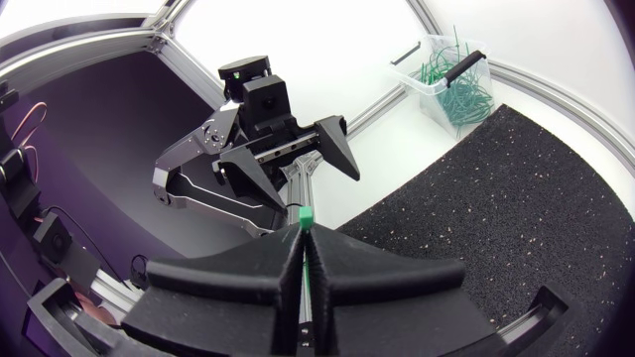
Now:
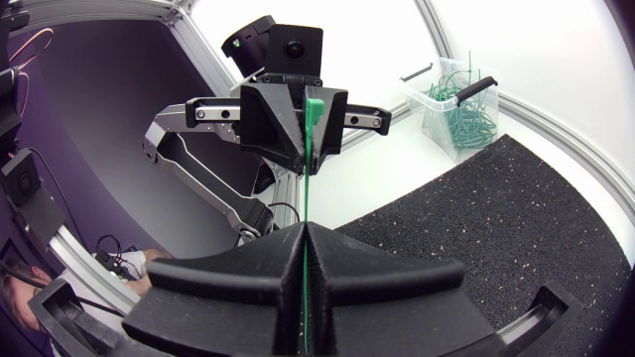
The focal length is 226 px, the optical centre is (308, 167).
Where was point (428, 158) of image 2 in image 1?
[428, 138]
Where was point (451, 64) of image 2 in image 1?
[439, 40]
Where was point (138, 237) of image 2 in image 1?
[164, 253]
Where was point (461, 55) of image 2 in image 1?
[447, 28]
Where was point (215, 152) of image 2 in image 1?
hidden
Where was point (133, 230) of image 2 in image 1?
[160, 249]
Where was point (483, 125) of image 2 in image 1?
[479, 98]
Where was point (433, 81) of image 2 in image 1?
[423, 60]
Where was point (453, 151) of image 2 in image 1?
[453, 128]
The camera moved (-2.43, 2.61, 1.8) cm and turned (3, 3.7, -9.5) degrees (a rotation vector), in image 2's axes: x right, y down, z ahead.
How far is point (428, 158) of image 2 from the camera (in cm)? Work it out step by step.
Same point in image 1: (428, 138)
Lens distortion: too large to triangulate
Depth by eye ≈ 51.8 cm
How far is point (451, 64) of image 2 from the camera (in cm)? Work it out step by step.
Same point in image 1: (439, 40)
Lens distortion: too large to triangulate
Depth by eye ≈ 47.5 cm
